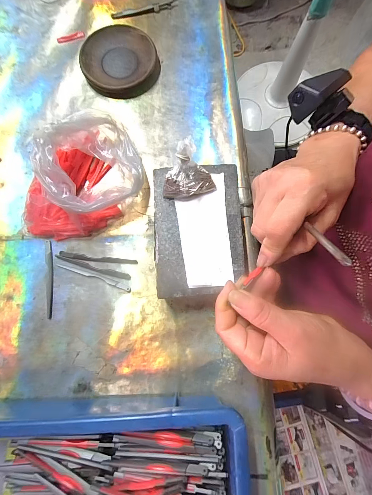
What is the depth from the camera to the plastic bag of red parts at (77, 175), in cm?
29.0
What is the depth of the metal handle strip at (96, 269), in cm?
30.7
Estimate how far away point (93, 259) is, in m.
0.30
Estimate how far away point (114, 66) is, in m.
0.34
